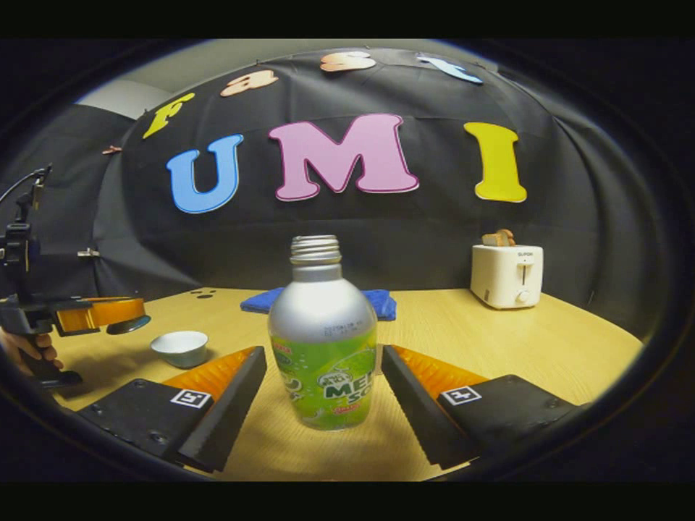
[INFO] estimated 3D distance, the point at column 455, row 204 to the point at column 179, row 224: 85.2 centimeters
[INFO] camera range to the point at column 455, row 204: 49.6 centimeters
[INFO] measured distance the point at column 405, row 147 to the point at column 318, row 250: 49.7 centimeters
